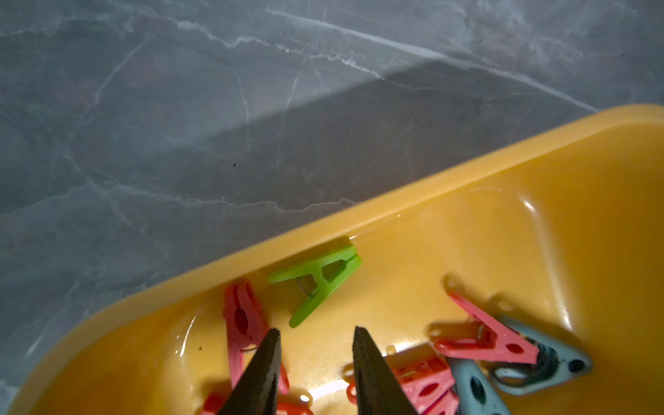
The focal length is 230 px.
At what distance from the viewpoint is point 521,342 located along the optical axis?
0.125m

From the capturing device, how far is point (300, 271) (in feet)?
0.394

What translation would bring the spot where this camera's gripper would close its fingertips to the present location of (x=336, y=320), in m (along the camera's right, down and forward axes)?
(0.008, 0.007, 0.032)

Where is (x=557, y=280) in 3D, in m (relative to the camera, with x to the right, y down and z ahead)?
(0.141, 0.040, 0.138)

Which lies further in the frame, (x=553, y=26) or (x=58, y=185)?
(x=553, y=26)

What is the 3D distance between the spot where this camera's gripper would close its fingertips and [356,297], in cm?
3.9

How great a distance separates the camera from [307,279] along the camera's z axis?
125 millimetres

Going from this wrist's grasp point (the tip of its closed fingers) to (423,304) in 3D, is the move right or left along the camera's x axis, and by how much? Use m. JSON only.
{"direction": "right", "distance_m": 0.058}

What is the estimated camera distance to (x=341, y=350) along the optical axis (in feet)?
0.418

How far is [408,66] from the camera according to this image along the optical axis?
0.139 m

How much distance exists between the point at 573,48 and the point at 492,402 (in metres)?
0.208

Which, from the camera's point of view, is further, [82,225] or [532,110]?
[532,110]

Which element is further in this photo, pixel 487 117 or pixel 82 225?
pixel 487 117

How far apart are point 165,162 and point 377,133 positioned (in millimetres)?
118

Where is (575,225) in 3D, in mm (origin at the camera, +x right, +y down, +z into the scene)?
(134, 8, 122)

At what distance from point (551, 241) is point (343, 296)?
0.413ft

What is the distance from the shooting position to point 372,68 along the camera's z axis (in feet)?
0.447

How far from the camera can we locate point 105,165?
0.121 meters

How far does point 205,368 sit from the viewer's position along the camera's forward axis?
0.397ft

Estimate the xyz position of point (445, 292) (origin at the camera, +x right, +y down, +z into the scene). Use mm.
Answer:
(71, 45, 134)

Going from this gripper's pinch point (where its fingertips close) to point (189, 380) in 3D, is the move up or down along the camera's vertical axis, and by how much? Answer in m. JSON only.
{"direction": "down", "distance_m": 0.033}

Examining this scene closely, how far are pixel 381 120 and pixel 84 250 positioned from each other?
172 millimetres

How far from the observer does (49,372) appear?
60 mm

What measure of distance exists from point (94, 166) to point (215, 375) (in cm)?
12.0
